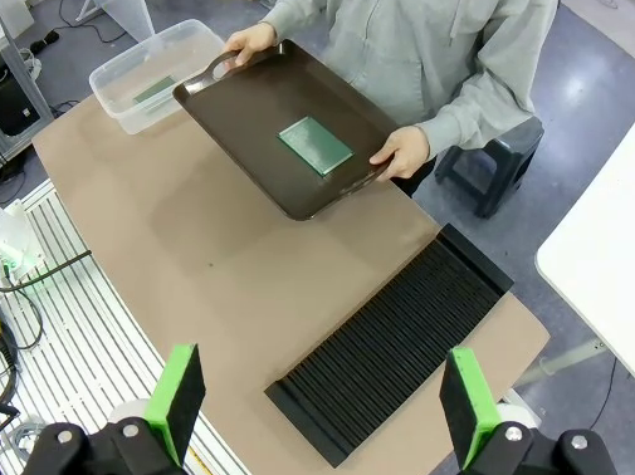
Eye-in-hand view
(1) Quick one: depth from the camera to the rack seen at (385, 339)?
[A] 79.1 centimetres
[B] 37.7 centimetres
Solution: [A]
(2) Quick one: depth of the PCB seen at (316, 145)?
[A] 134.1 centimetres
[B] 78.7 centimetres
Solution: [B]
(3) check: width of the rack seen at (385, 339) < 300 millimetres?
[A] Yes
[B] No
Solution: [A]
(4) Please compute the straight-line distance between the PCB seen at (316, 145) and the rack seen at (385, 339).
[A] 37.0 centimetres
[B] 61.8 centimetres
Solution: [A]
